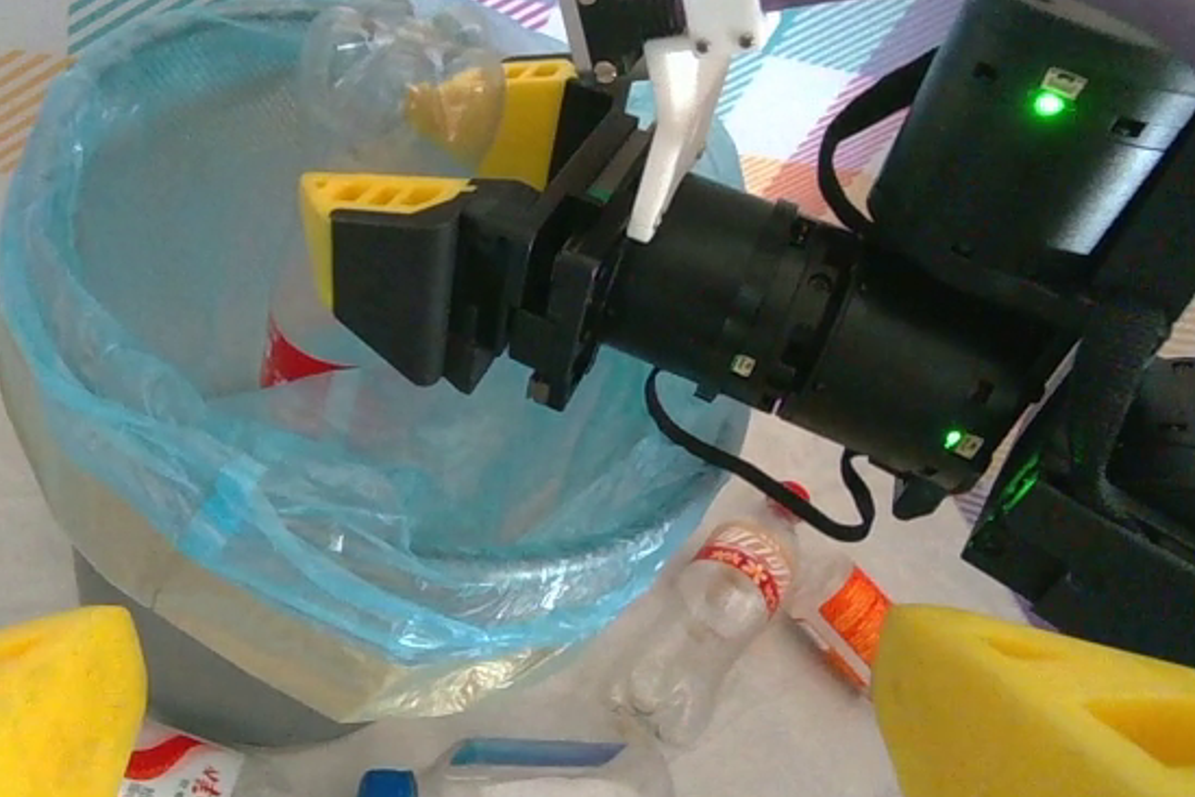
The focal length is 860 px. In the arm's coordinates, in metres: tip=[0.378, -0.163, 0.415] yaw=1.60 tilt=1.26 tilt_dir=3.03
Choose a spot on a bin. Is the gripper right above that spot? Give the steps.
Bin: pixel (253, 532)
Where the gripper would land: below the picture
Offset right in the picture ≈ -0.021 m
Offset up in the picture ≈ 0.070 m
Picture right, in the arm's axes = (cos(yaw), sin(yaw)) = (cos(1.60), sin(1.60)) = (-0.029, 1.000)
Picture up, in the arm's axes = (-sin(yaw), cos(yaw)) = (-1.000, -0.029)
Move = offset right × picture right + offset up × picture up = -0.021 × (-0.029, 1.000) + 0.070 × (-1.000, -0.029) = (-0.069, -0.023) m
Goal = tip + move = (0.378, -0.163) + (-0.069, -0.023) = (0.309, -0.186) m
Length of the move = √((-0.069)² + (-0.023)²) = 0.073 m
Lined up (within 0.02 m)? 0.073 ≥ 0.02, so no
